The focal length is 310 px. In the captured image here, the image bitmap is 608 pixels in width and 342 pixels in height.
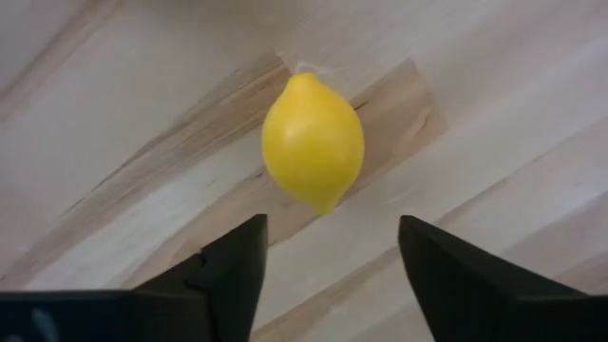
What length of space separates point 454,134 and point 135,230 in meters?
0.22

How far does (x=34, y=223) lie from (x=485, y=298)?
24.5 cm

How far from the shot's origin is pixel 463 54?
0.17m

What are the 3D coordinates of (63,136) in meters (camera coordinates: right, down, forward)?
(-0.137, -0.021, 0.171)

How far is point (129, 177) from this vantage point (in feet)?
0.61

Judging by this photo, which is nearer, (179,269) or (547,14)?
(179,269)

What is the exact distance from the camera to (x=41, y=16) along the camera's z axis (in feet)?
0.48

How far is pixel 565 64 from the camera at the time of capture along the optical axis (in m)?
0.18

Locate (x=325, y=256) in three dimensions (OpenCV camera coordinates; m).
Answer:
(0.014, 0.061, 0.226)

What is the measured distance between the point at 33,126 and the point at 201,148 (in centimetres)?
9.0

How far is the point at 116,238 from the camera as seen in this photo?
0.664ft

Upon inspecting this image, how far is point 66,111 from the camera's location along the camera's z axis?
0.17 m

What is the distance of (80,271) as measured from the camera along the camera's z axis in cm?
21.0

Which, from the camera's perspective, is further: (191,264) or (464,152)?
(464,152)

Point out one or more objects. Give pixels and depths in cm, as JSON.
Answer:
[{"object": "yellow lemon", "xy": [312, 142], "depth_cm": 13.5}]

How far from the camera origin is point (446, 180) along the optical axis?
0.21 m

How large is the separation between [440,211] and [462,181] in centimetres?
2.6

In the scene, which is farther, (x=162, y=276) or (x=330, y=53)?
(x=330, y=53)
